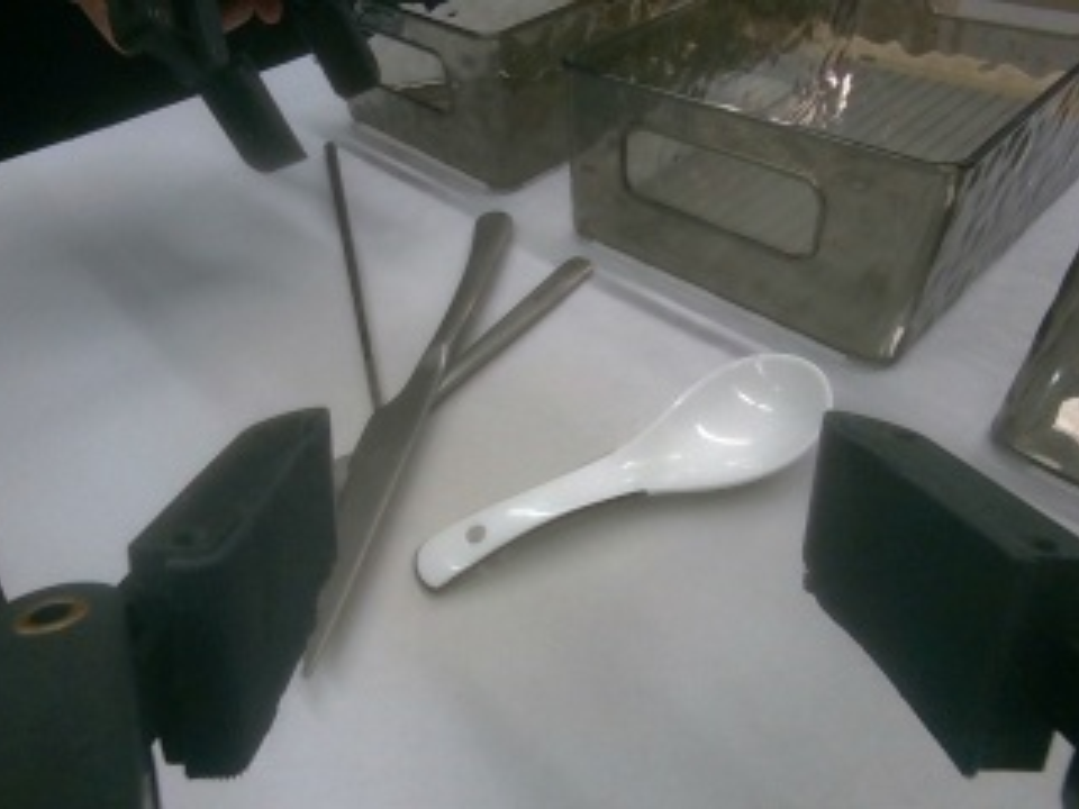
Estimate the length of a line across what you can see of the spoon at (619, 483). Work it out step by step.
Physical size ≈ 13.7 cm
Endpoints: (422, 582), (823, 382)
Size in pixels = √((823 − 422)² + (582 − 382)²) = 448 px
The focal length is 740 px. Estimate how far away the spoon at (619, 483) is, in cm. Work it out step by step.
Distance from the camera = focal length × physical size / size in pixels = 740 × 13.7 / 448 = 22.6 cm
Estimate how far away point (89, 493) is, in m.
0.252
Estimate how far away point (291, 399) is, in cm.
27.6
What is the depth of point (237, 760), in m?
0.071
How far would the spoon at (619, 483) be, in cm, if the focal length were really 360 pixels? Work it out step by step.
Distance from the camera = focal length × physical size / size in pixels = 360 × 13.7 / 448 = 11.0 cm
